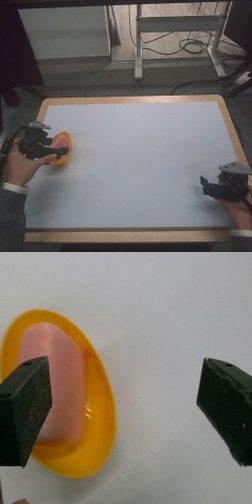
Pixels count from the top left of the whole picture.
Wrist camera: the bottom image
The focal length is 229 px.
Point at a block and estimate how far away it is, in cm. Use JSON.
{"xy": [62, 382], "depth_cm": 14.9}
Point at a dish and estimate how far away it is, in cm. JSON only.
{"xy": [98, 425], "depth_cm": 17.4}
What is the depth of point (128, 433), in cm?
20.4
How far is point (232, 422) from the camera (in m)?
0.084
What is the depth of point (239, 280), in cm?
27.8
